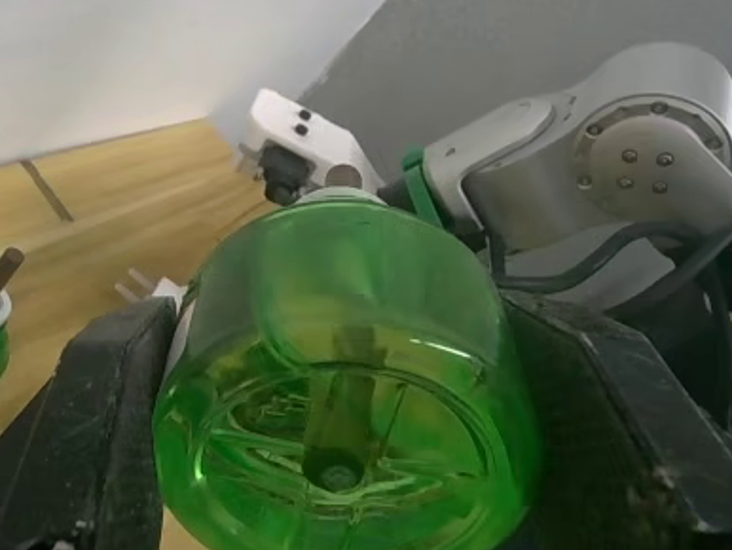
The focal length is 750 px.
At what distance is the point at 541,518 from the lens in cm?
8.5

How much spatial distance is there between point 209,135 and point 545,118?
0.363m

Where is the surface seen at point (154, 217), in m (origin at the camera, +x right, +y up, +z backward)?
(-0.134, 0.037, -0.464)

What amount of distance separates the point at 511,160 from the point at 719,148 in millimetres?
71

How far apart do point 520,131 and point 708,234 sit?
0.078 metres

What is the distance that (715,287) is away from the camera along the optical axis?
0.311 m

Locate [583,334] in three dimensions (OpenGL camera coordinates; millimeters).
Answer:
(22, -6, -80)

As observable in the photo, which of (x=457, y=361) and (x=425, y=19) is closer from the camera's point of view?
(x=457, y=361)

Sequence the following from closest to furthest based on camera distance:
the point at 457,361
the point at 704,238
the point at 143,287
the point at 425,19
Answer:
1. the point at 457,361
2. the point at 704,238
3. the point at 143,287
4. the point at 425,19

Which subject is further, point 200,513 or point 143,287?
point 143,287

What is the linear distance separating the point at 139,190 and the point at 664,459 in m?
0.448

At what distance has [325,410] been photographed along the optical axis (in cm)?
7.9

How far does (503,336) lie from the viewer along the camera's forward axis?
8.7 centimetres

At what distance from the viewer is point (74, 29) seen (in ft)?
1.098

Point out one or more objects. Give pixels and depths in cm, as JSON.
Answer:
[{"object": "new bottle", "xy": [329, 416], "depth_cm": 7.9}]

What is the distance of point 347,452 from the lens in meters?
0.081

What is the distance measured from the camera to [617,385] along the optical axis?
0.072 meters

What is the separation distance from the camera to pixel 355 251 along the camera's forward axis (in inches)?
3.36
